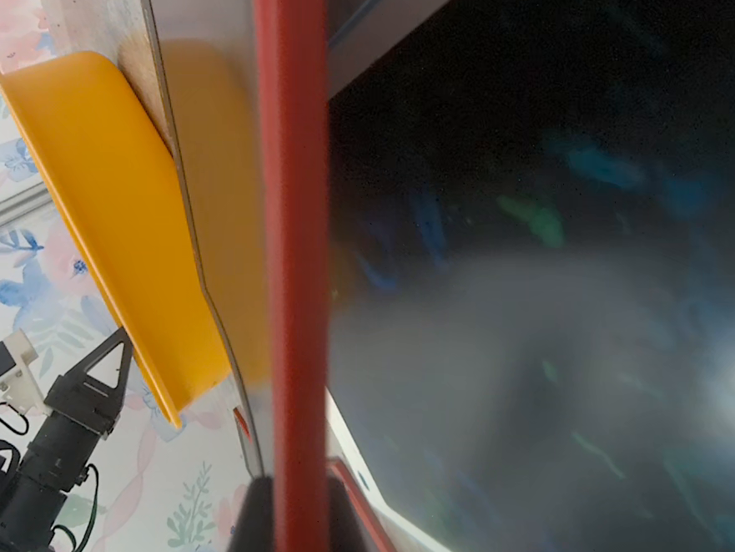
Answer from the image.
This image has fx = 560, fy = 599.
> Work out how far point (154, 240) is from point (517, 18). Answer in inches. Leave out the unit.
11.3
> What's the camera's distance to point (173, 439) (inches)? Leave out the unit.
40.5
> Report the depth value at point (517, 18). Answer in inches. Leave out the unit.
3.6
> Give me the direct distance from point (591, 17) to point (543, 324). Answer in inches. Leave out the unit.
2.7
> What's the range from the camera to point (88, 162) (inches)? Leave out the unit.
12.8
> Tell me the distance between the camera and point (154, 240). Answer in inches. Leave out the unit.
13.0
> Say whether point (188, 545) sits closer to the lens than point (591, 17) does. True or false?
false
> Give me the depth of point (543, 324). Answer in inches. Leave out the unit.
5.3
